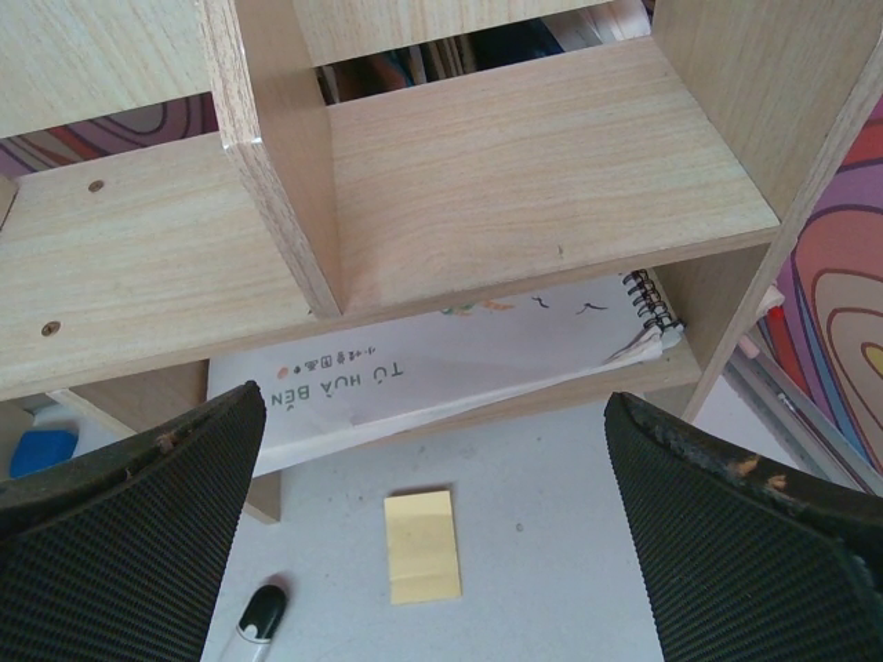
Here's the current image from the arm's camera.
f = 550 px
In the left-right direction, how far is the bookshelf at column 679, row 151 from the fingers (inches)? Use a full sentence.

Measured left/right from the fingertips, the bookshelf at column 679, row 151 sits 4.3 inches to the right.

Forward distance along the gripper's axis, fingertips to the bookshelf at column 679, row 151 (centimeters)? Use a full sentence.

Projected onto the approach axis, the distance from the fingertips to the bookshelf at column 679, row 151 comes to 14.1 centimeters.

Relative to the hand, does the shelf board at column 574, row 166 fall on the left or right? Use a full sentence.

To bring the tool in line with the shelf board at column 574, row 166, nudge it right.

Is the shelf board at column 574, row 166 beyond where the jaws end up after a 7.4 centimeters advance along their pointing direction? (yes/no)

yes

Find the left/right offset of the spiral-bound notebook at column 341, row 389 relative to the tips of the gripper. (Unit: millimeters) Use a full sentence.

To be in line with the spiral-bound notebook at column 341, row 389, the fingertips should slide 60 millimeters to the left.

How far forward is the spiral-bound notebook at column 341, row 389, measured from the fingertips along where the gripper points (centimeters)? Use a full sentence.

The axial distance from the jaws to the spiral-bound notebook at column 341, row 389 is 10.8 centimeters.

